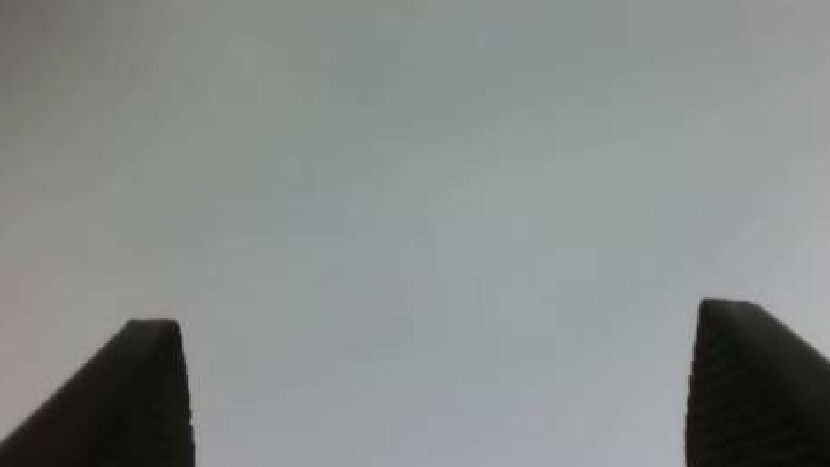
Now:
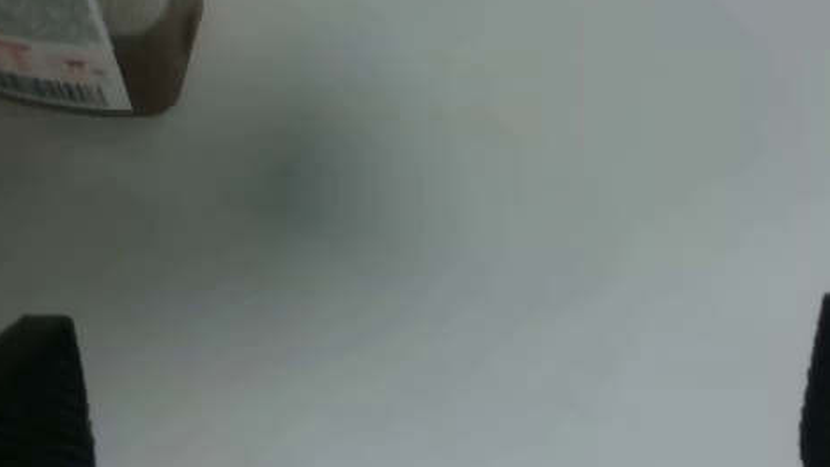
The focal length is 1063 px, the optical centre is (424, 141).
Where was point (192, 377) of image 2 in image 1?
[161, 121]
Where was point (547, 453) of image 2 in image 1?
[410, 238]
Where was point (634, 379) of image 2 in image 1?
[481, 202]
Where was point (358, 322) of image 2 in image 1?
[293, 113]
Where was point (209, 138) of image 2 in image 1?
out of view
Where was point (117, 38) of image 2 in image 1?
out of view
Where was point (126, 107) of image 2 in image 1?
out of view
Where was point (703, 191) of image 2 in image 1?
[558, 83]
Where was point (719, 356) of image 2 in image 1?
[543, 200]
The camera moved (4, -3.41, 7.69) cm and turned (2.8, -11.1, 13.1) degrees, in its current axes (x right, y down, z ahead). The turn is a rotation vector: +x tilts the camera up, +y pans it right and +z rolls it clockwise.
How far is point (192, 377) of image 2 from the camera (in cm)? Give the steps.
Same point in image 1: (161, 121)
Lens distortion: small
Without the rotation = (161, 121) rotated by (-2.8, 11.1, -13.1) degrees = (378, 208)
Disparity in x = 378 - 192 = 186 px
Pixels from centre = 378 - 424 = -46 px
Depth = (focal length × move right - pixels from centre × move ahead) / disparity = (1063 × 4 - (-46) × 7.69) / 186 = (4252 - (-353.74)) / 186 = 4605.74 / 186 = 24.8 cm
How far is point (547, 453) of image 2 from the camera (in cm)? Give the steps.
Same point in image 1: (410, 238)
Lens distortion: small
Without the rotation = (410, 238) rotated by (-2.8, 11.1, -13.1) degrees = (646, 269)
Disparity in y = 269 - 453 = -184 px
Pixels from centre = 269 - 141 = 128 px
Depth = (focal length × move down - pixels from centre × move ahead) / disparity = (1063 × (-3.41) - 128 × 7.69) / (-184) = (-3624.83 - 984.32) / (-184) = -4609.15 / (-184) = 25.0 cm
